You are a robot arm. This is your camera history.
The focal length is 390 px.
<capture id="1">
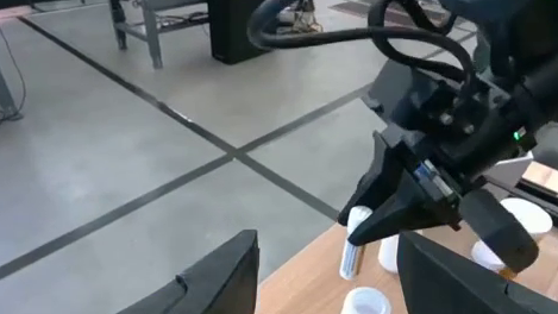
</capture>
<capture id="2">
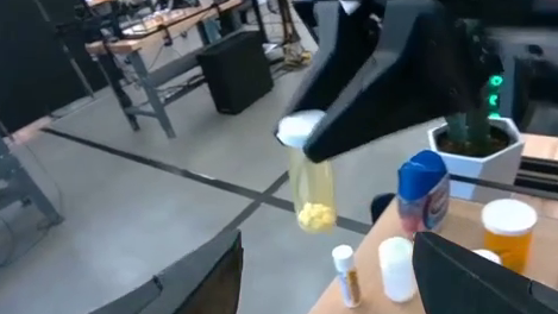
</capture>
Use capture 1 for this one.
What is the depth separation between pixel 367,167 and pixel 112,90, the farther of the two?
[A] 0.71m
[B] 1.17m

A

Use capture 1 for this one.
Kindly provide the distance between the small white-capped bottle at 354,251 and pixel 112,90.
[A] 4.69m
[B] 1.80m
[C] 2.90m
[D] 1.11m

C

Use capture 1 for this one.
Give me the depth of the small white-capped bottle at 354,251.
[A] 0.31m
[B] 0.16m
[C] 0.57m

A

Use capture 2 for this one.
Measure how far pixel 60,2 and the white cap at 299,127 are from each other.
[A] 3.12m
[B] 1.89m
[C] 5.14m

C

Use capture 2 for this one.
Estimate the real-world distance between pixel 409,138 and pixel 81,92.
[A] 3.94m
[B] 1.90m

A

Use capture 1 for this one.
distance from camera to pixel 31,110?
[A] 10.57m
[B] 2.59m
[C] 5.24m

B

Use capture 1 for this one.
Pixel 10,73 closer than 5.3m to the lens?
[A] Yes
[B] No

A

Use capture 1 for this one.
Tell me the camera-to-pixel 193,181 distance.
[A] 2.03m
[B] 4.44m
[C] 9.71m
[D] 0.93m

A

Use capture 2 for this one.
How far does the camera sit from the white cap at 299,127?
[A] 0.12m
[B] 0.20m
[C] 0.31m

B

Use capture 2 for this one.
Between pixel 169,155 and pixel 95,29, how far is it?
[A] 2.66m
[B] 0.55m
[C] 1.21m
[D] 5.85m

C

